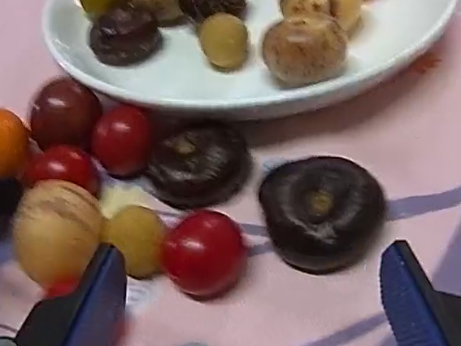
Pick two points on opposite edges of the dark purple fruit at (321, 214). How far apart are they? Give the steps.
Physical size ≈ 4.6 cm
Edges: (266, 229), (385, 197)
Size in the image = sqrt((385 - 266)^2 + (229 - 197)^2) = 123 px
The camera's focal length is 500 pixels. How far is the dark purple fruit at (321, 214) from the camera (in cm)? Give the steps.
Distance = focal length * physical size / size in the image = 500 * 4.6 / 123 = 18.7 cm
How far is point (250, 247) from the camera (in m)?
0.196
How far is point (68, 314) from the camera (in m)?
0.082
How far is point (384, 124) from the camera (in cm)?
23.5
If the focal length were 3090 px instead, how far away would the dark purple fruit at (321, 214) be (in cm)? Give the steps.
Distance = focal length * physical size / size in the image = 3090 * 4.6 / 123 = 115.6 cm
